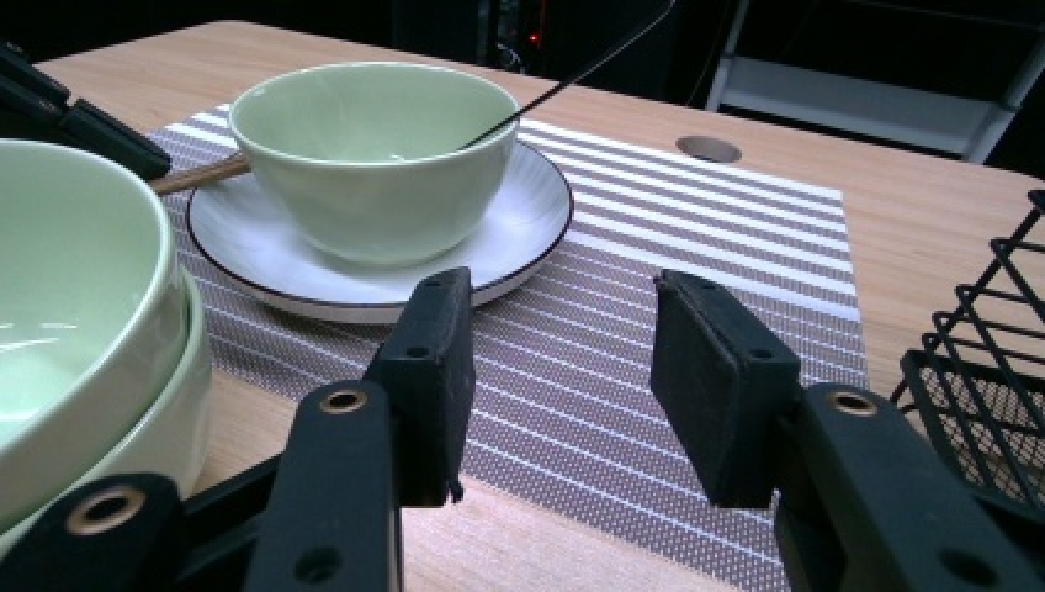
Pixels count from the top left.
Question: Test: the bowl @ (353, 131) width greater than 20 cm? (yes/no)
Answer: no

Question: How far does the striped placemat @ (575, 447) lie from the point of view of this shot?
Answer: 19 cm

